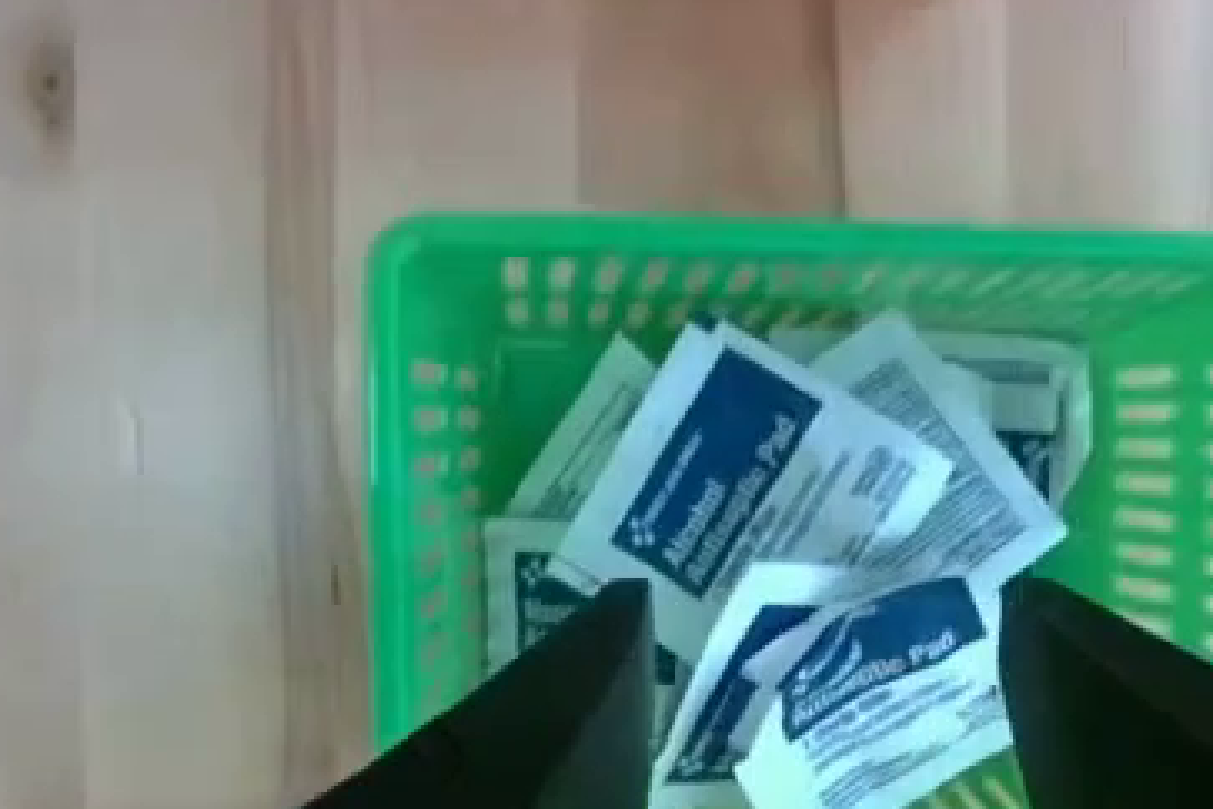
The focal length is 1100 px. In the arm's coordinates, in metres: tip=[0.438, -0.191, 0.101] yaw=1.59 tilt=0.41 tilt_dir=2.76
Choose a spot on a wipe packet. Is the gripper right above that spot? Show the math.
Wipe packet: at (766, 469)
Where the gripper would land: (750, 583)
Error right in the picture ≈ 0.003 m
Error up in the picture ≈ 0.017 m
Picture right, in the arm's axes = (cos(yaw), sin(yaw)) = (cos(1.59), sin(1.59)) = (-0.019, 1.000)
Picture up, in the arm's axes = (-sin(yaw), cos(yaw)) = (-1.000, -0.019)
Move = error right × picture right + error up × picture up = 0.003 × (-0.019, 1.000) + 0.017 × (-1.000, -0.019) = (-0.017, 0.003) m
Target = tip + move = (0.438, -0.191) + (-0.017, 0.003) = (0.421, -0.188) m
Distance to move = √((-0.017)² + 0.003²) = 0.017 m
Lined up (within 0.02 m)? 0.017 < 0.02, so yes
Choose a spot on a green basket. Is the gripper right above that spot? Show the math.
Green basket: at (1204, 312)
Where the gripper would land: (750, 583)
Error right in the picture ≈ 0.085 m
Error up in the picture ≈ 0.045 m
Picture right, in the arm's axes = (cos(yaw), sin(yaw)) = (cos(1.59), sin(1.59)) = (-0.019, 1.000)
Picture up, in the arm's axes = (-sin(yaw), cos(yaw)) = (-1.000, -0.019)
Move = error right × picture right + error up × picture up = 0.085 × (-0.019, 1.000) + 0.045 × (-1.000, -0.019) = (-0.047, 0.084) m
Target = tip + move = (0.438, -0.191) + (-0.047, 0.084) = (0.391, -0.107) m
Distance to move = √((-0.047)² + 0.084²) = 0.096 m
Lined up (within 0.02 m)? 0.096 ≥ 0.02, so no
